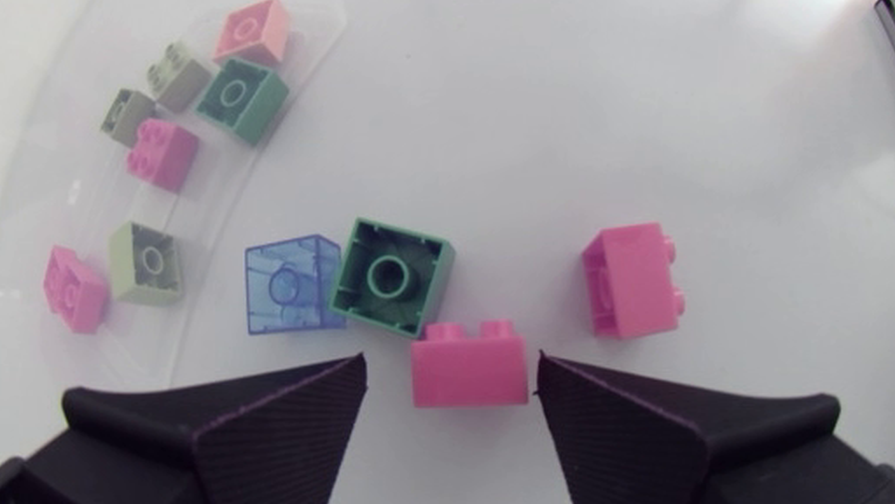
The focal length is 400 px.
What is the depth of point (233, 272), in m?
0.154
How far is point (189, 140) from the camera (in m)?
0.160
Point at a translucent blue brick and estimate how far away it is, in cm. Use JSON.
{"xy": [294, 286], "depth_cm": 12.6}
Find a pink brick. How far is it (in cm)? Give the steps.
Location: (476, 350)
Edge pixels: (410, 366), (526, 362)
Size in the image = √((526 - 410)² + (366 - 362)²) = 116 px
True size ≈ 3.1 cm
Distance from the camera = focal length · true size / size in the image = 400 · 3.1 / 116 = 10.7 cm
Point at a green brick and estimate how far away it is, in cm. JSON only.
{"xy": [392, 279], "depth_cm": 12.9}
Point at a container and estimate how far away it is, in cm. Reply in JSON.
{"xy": [236, 200], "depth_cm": 16.0}
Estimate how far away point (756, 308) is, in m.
0.121
